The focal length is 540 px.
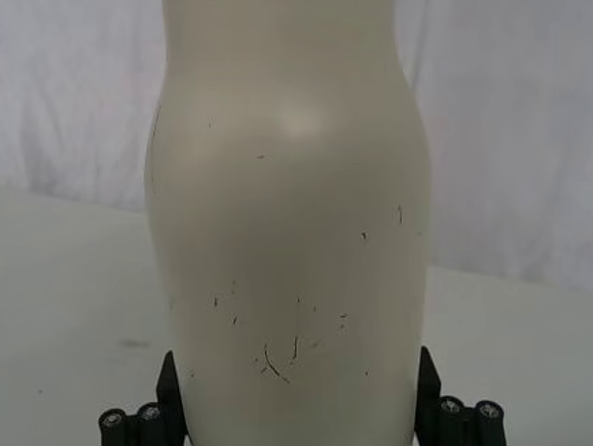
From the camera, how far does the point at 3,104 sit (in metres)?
0.600

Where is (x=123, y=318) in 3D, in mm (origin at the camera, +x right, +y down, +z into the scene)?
(-117, 64, 363)

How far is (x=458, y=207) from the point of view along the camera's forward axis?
0.464m

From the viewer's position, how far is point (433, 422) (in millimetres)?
153

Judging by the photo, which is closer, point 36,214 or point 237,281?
point 237,281

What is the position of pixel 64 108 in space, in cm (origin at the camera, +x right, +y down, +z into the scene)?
(-25.3, -12.5, 57.1)

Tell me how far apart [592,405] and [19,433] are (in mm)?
299

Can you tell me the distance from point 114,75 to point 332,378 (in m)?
0.487

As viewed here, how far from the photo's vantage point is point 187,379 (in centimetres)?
13.7

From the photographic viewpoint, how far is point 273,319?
116mm

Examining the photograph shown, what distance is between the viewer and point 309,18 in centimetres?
9.5

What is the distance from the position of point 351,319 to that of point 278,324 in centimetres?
1.6

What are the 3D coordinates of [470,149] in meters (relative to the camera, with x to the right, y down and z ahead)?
(0.141, -0.060, 0.440)

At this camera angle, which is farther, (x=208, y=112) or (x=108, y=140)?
(x=108, y=140)

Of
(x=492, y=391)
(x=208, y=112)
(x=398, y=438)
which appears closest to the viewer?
(x=208, y=112)

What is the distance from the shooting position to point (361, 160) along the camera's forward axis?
104mm

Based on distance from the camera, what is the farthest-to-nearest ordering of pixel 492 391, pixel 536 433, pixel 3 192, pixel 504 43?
pixel 3 192 > pixel 504 43 > pixel 492 391 > pixel 536 433

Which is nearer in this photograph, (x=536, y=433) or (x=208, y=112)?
(x=208, y=112)

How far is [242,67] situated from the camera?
3.87 inches

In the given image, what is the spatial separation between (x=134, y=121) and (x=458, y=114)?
319 mm

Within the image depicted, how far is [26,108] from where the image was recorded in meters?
0.590

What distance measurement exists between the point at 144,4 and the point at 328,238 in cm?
46.0

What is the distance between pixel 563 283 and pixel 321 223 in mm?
420
